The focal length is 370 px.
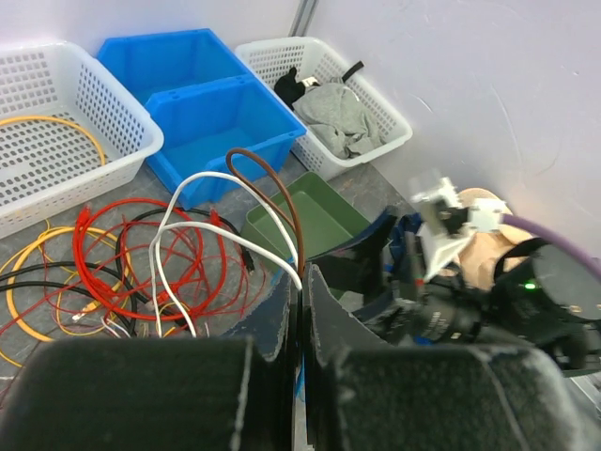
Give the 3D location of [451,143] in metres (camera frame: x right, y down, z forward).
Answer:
(0.300, -0.172, 0.754)

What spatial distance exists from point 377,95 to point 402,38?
0.12 meters

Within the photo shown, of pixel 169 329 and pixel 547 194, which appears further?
pixel 547 194

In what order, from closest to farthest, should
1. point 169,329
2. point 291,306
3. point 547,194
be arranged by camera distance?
point 291,306, point 169,329, point 547,194

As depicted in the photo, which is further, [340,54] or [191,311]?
[340,54]

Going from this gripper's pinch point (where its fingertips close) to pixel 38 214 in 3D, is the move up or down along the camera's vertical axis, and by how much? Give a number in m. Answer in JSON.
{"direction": "up", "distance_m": 0.035}

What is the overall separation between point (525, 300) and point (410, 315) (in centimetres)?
8.4

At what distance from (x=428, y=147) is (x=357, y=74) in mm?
235

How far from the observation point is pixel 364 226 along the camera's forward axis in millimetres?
673

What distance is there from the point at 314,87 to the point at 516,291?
667 millimetres

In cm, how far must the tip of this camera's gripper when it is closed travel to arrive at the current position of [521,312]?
19.5

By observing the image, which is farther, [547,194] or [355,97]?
[355,97]

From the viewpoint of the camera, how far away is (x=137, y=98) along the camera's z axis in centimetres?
69.2

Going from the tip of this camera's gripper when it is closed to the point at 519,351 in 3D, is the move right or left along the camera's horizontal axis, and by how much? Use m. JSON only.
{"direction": "right", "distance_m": 0.021}

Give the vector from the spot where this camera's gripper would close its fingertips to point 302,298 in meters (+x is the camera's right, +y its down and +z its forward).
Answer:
(0.001, 0.002, -0.042)

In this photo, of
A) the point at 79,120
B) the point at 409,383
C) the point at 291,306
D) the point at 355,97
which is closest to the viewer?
the point at 409,383

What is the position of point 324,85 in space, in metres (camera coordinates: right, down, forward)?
(0.041, -0.310, 0.806)

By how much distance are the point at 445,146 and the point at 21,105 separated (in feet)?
2.52

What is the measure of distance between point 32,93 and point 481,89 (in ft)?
2.52

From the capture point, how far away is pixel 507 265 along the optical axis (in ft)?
0.96

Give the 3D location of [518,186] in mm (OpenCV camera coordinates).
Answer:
(407, -77, 696)

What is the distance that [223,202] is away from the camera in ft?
2.11

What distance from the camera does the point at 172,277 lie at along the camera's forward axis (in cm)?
53.6

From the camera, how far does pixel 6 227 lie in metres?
0.45

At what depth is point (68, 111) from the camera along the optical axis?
0.62m

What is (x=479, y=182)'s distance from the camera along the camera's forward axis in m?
0.74

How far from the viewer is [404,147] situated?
835mm
